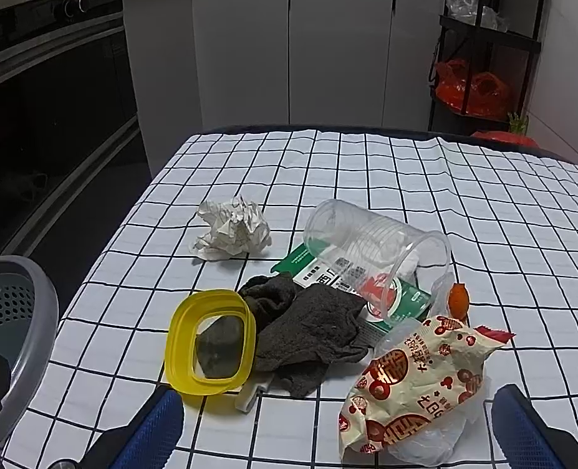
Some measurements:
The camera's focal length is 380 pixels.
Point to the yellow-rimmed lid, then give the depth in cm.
(x=177, y=347), 26.3 cm

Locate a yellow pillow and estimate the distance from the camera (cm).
No yellow pillow in view.

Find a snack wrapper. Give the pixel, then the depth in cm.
(x=417, y=385), 17.9 cm

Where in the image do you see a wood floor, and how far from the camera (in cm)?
Not found.

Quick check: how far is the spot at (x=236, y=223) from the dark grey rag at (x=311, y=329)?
About 12.5 cm.

